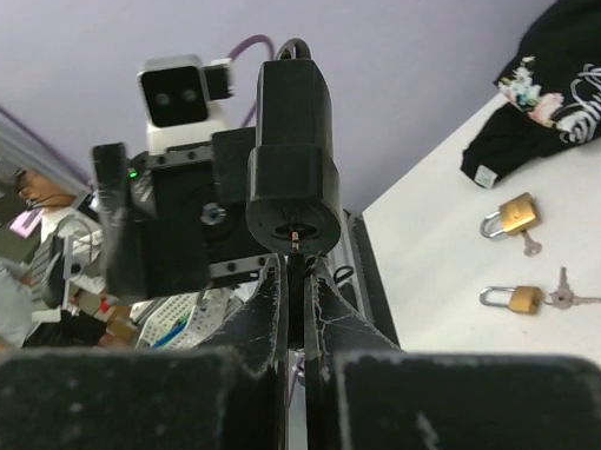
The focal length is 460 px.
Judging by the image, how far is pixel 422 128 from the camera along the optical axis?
2.760 ft

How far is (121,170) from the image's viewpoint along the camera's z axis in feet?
0.891

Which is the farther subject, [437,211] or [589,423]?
[437,211]

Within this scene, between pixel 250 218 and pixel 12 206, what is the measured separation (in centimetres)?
88.7

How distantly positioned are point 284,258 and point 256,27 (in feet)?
2.258

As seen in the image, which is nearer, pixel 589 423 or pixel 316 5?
pixel 589 423

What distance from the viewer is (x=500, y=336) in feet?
1.629

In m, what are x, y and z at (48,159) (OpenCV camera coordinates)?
(-0.464, -0.121, 0.845)

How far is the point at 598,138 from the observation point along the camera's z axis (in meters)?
0.541

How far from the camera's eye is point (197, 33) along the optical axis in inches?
29.16

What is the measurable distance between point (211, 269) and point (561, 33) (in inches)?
22.00

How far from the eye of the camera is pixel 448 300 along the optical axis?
0.583 meters

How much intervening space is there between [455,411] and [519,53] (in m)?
0.712

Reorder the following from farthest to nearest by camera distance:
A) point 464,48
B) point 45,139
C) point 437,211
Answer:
point 45,139
point 464,48
point 437,211

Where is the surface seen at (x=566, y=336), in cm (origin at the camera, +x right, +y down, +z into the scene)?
(25.7, 10.7, 44.1)

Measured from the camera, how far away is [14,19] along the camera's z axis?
0.723 meters

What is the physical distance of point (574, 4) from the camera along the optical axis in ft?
1.921

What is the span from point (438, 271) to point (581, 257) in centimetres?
18.7

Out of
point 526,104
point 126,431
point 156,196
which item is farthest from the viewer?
point 526,104

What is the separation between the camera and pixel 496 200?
616mm

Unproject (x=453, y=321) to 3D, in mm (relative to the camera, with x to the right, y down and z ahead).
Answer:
(185, 116, 558)

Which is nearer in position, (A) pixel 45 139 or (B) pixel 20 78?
(B) pixel 20 78

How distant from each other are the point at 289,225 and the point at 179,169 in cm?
19.6
